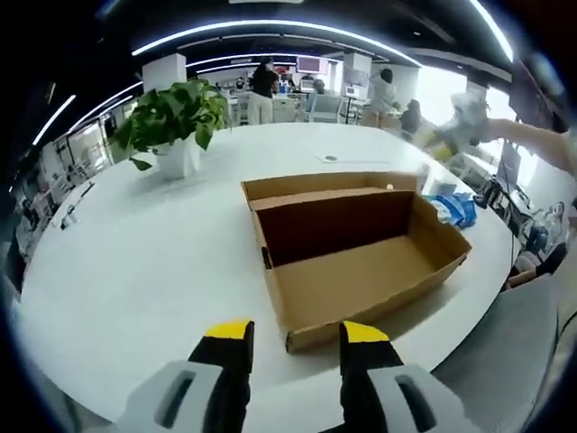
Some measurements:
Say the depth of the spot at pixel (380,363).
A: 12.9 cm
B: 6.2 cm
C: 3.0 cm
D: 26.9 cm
B
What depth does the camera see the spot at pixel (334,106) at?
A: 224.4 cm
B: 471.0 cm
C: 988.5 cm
A
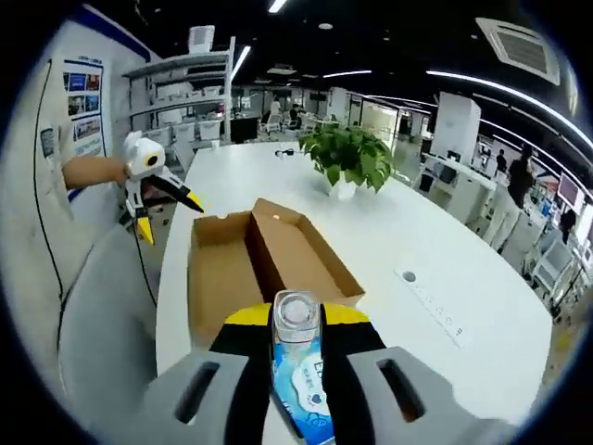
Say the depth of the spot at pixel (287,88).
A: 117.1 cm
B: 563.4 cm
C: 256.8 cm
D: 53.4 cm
B
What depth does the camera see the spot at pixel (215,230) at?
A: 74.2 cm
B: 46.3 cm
B
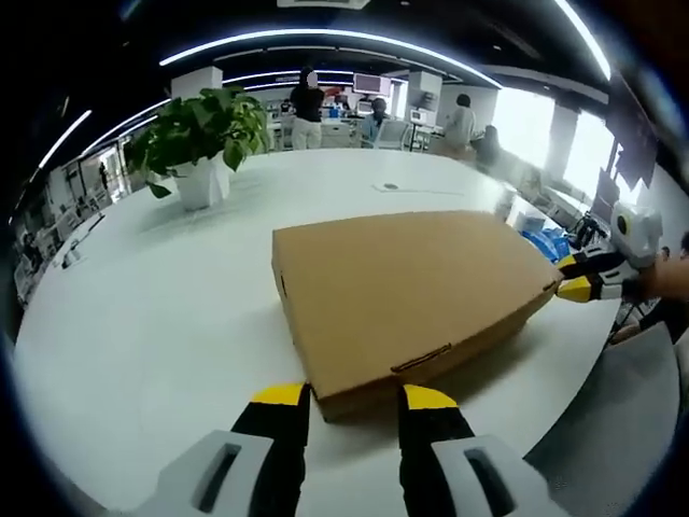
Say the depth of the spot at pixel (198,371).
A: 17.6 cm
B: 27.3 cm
A
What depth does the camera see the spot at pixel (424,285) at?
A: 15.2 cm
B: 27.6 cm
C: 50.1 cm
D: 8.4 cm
A
